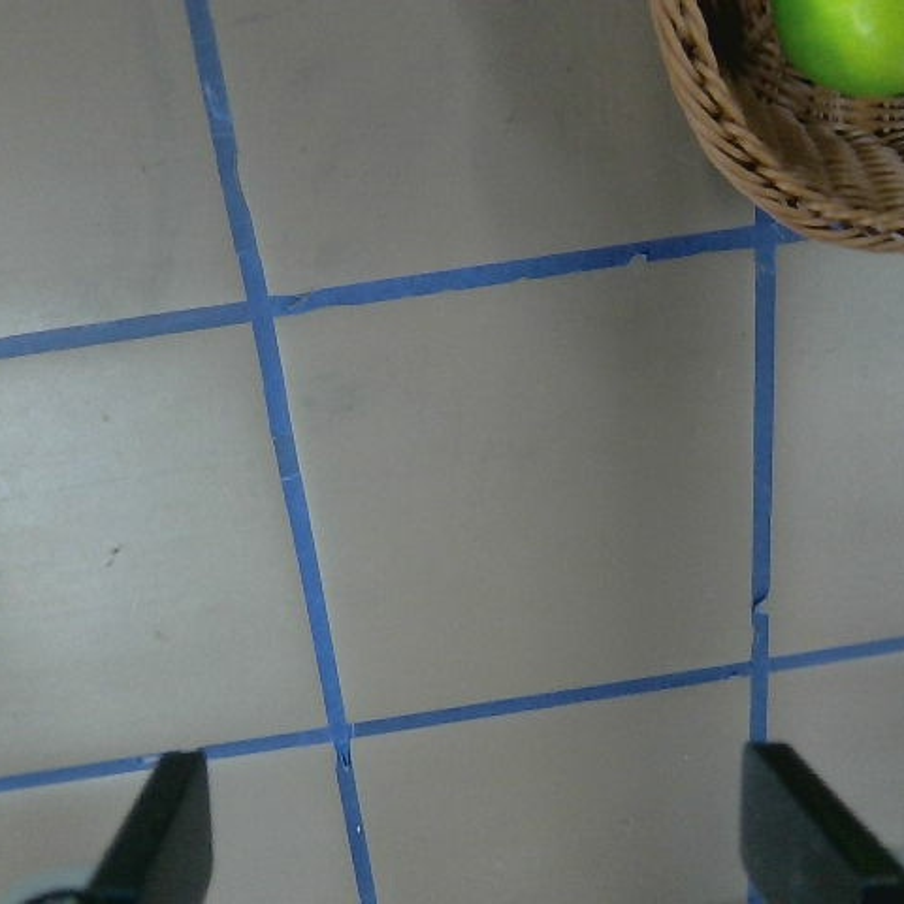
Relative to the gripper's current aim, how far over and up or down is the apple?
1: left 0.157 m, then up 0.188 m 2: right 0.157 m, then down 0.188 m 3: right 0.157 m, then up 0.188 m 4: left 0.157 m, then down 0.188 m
3
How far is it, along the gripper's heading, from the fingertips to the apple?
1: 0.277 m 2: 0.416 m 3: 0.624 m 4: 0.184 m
4
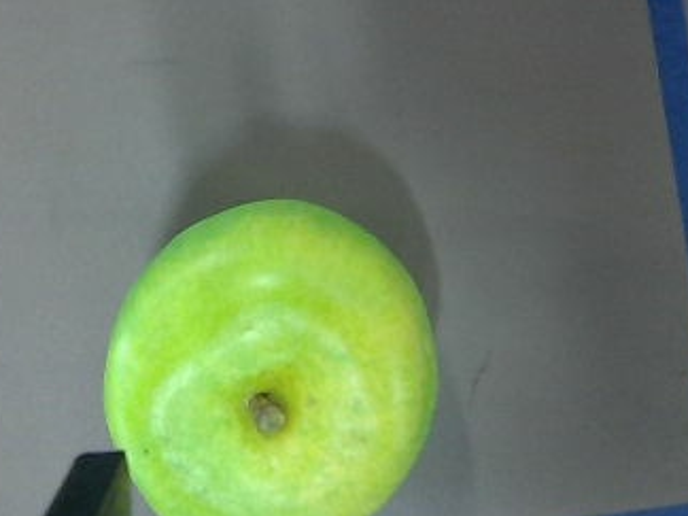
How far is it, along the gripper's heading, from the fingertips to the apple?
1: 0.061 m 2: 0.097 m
1
